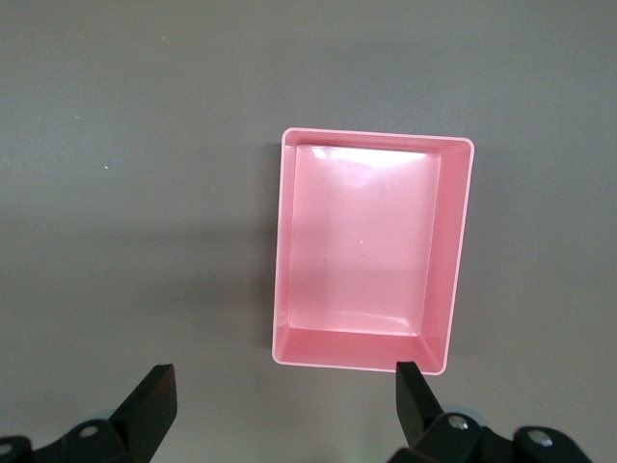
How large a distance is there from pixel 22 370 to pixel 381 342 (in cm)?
62.6

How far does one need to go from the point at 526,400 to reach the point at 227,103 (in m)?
0.68

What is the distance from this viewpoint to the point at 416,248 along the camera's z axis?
58.3 centimetres

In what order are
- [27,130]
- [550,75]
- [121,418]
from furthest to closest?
[27,130]
[550,75]
[121,418]

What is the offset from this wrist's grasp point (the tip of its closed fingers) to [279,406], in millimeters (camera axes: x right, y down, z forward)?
(-44, 239, 475)

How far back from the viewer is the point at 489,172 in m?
0.56

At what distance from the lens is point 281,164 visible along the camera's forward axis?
472 mm

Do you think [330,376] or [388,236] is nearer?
[388,236]

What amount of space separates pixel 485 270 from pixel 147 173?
55.1cm

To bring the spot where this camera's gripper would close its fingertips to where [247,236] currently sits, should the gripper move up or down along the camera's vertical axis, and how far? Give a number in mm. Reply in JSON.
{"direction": "up", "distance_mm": 54}

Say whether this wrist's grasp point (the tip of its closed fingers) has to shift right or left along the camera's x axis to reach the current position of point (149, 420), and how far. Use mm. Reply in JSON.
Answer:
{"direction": "left", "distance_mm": 44}

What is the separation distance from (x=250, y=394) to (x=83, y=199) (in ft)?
1.39

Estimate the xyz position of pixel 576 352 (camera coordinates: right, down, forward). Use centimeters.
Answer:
(43.3, 19.4, 60.0)

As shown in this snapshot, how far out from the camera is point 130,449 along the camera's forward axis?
112 mm

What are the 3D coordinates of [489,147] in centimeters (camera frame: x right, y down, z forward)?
(26.6, -12.8, 55.2)

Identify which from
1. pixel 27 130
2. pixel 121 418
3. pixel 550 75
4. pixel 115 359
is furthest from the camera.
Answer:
pixel 115 359

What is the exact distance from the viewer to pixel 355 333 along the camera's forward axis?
0.61 metres

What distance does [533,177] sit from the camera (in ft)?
1.83

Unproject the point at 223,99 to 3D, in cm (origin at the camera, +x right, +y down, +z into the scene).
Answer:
(-13.1, -20.0, 55.9)

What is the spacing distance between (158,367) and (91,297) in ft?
1.85

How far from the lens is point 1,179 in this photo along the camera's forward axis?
1.948 ft

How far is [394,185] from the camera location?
0.57 m

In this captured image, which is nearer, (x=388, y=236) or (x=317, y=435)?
(x=388, y=236)

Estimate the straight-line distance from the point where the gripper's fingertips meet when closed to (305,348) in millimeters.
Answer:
406

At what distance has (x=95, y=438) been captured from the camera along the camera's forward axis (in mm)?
100

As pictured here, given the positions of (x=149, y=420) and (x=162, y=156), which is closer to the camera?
(x=149, y=420)

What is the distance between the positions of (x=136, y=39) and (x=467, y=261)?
60.5 centimetres
